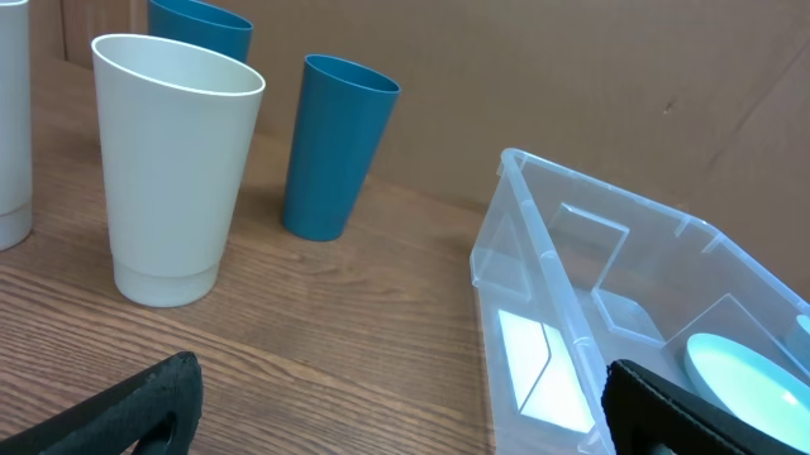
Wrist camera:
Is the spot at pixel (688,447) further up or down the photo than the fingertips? down
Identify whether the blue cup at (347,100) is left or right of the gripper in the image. left
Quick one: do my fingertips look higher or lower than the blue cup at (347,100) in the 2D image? lower
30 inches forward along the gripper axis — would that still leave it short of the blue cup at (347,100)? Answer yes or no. no
